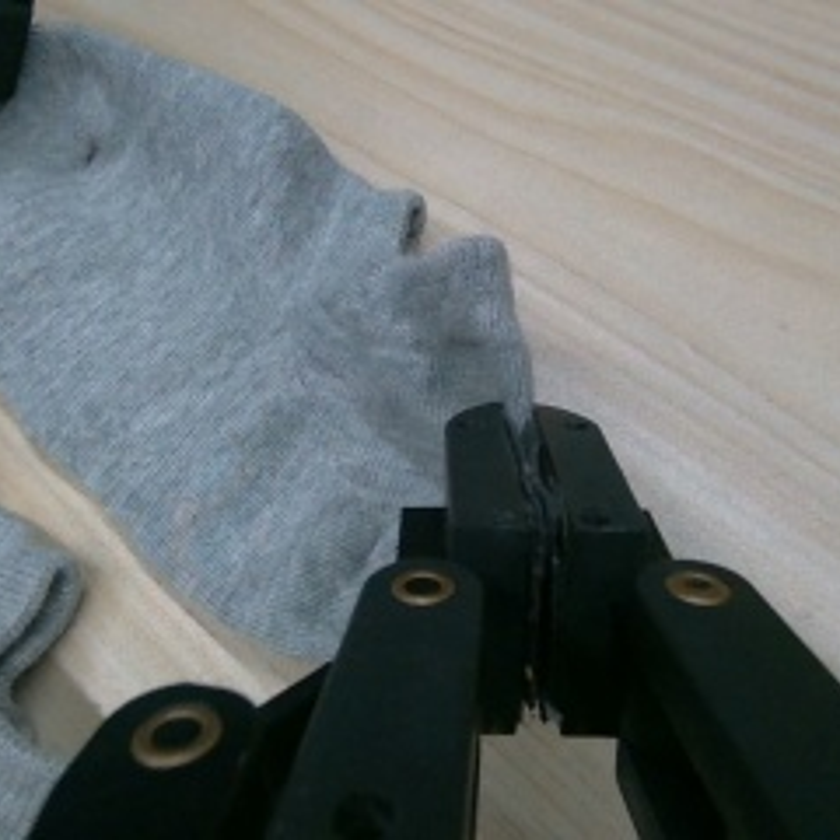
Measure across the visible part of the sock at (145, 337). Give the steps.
Actual size: about 8.0 cm
Edge pixels: (51, 453), (313, 134)
Apparent size = sqrt((313 - 51)^2 + (453 - 134)^2) = 413 px
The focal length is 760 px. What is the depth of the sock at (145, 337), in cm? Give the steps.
Depth = focal length * actual size / apparent size = 760 * 8.0 / 413 = 14.7 cm
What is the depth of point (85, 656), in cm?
12.0
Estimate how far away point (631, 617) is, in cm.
7.0
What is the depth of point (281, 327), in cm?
13.2
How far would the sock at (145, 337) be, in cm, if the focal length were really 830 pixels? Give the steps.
Depth = focal length * actual size / apparent size = 830 * 8.0 / 413 = 16.1 cm
